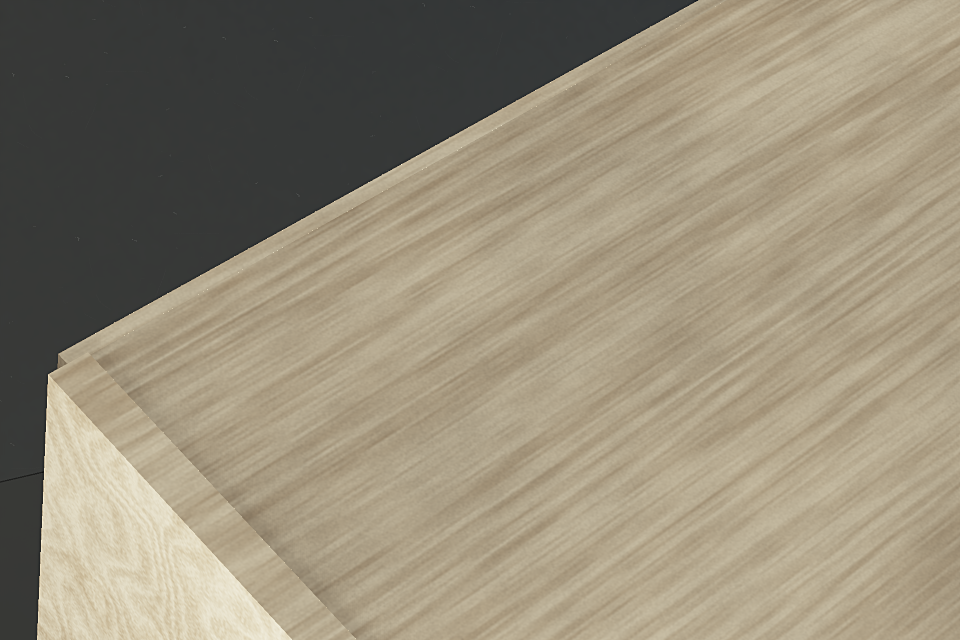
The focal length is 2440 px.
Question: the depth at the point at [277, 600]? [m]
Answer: It's 0.485 m away.

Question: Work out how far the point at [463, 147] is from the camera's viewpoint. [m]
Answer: 0.572 m or so.

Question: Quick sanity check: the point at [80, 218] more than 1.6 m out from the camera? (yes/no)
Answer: Yes.

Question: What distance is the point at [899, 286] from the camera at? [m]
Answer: Roughly 0.567 m.

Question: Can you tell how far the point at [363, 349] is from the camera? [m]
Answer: Approximately 0.529 m.

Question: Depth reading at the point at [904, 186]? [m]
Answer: It's roughly 0.588 m from the lens.

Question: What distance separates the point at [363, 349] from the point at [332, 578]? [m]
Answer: Estimated: 0.060 m.

